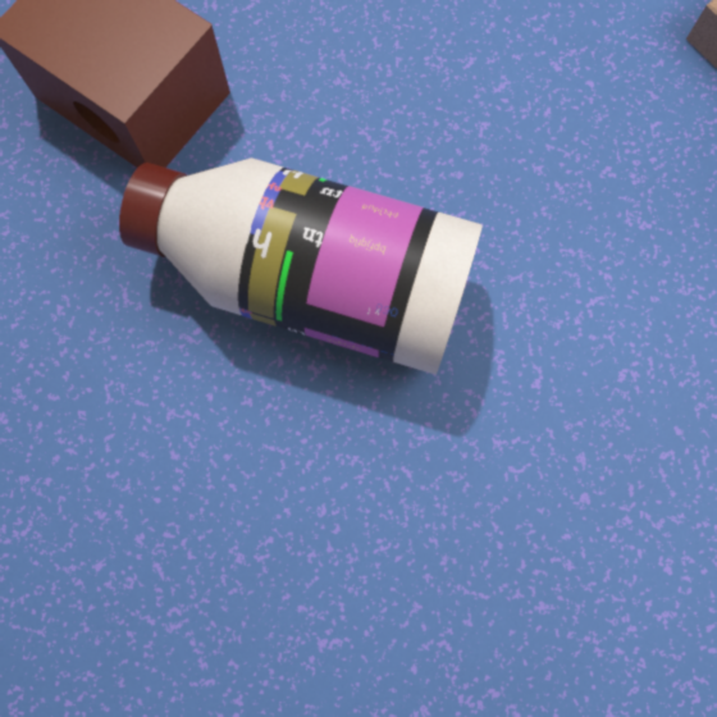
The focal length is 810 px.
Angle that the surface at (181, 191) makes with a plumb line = 57 deg
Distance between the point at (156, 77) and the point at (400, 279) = 11 centimetres
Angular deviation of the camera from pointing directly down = 15 deg
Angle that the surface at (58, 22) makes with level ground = 0 deg
